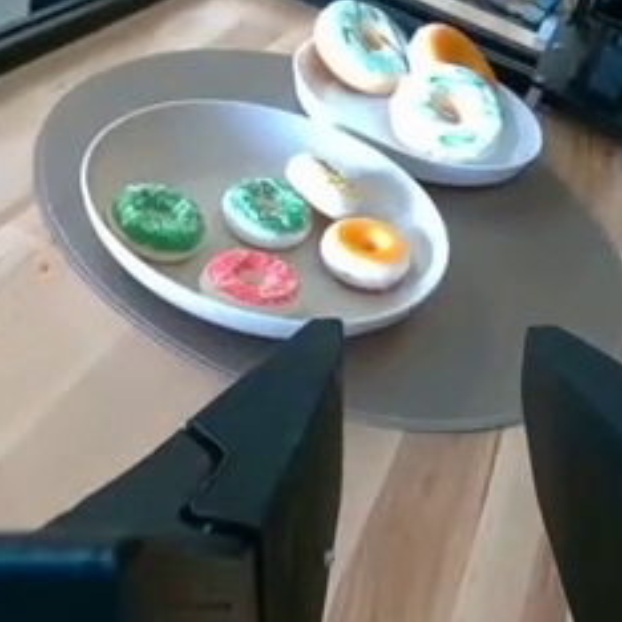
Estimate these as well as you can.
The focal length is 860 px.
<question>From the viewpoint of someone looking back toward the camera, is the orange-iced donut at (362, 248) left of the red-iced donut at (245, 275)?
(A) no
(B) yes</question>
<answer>B</answer>
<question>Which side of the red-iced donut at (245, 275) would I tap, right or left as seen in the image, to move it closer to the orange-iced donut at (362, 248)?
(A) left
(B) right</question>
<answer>A</answer>
